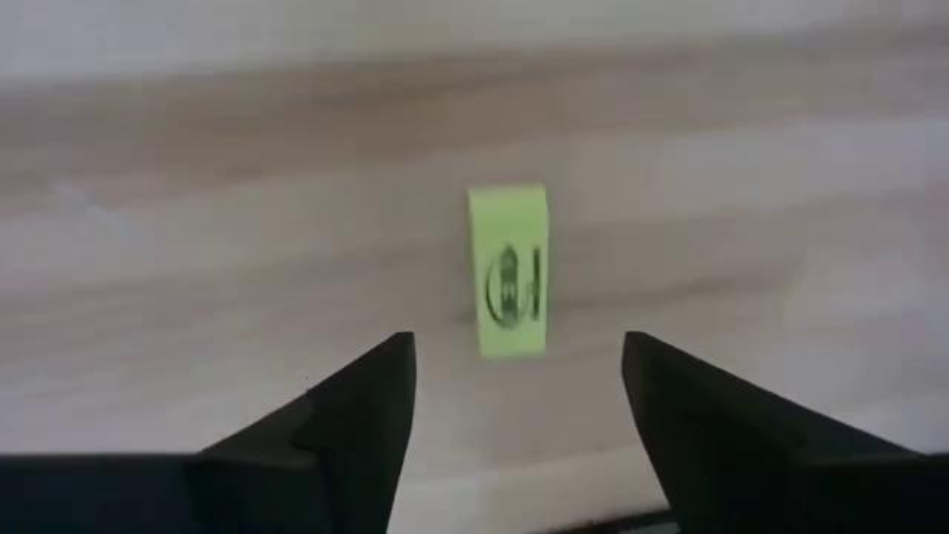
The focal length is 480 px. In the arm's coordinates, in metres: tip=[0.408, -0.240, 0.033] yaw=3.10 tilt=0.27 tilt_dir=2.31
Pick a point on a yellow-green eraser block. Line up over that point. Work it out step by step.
Yellow-green eraser block: at (509, 208)
Where the gripper would land: (495, 288)
Offset right in the image ≈ 0.004 m
Offset up in the image ≈ 0.022 m
Image right, in the arm's axes = (cos(yaw), sin(yaw)) = (cos(3.10), sin(3.10)) = (-0.999, 0.042)
Image up, in the arm's axes = (-sin(yaw), cos(yaw)) = (-0.042, -0.999)
Move = offset right * image right + offset up * image up = 0.004 * (-0.999, 0.042) + 0.022 * (-0.042, -0.999) = (-0.005, -0.022) m
Target = tip + move = (0.408, -0.240) + (-0.005, -0.022) = (0.403, -0.262) m
Length of the move = sqrt((-0.005)^2 + (-0.022)^2) = 0.023 m
Lined up before the move (within 0.02 m)? 0.023 >= 0.02, so no
